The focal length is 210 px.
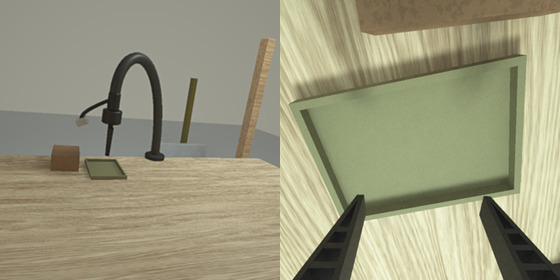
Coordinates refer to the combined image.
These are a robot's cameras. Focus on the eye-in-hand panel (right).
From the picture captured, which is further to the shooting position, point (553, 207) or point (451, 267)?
point (451, 267)

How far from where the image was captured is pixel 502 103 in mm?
176

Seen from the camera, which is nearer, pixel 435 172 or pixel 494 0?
pixel 494 0

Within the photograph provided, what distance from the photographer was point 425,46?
15.5cm

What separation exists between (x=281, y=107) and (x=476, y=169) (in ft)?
0.60

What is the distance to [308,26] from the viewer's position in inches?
5.61

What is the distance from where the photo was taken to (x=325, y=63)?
0.15 meters

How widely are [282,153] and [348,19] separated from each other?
0.13 meters

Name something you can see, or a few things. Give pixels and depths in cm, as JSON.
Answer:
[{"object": "tray", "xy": [420, 138], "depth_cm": 18.4}]

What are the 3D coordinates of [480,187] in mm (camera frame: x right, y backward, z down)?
(62, -213, 48)

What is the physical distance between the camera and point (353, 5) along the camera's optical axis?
140 millimetres

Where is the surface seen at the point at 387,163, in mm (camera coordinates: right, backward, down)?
(-30, -192, 23)

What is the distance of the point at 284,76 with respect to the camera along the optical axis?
0.15m

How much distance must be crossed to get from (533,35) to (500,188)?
13.5 centimetres

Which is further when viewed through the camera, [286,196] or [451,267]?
[451,267]

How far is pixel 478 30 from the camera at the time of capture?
15.4 centimetres

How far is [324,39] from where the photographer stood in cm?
14.7

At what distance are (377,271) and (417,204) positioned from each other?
130 millimetres
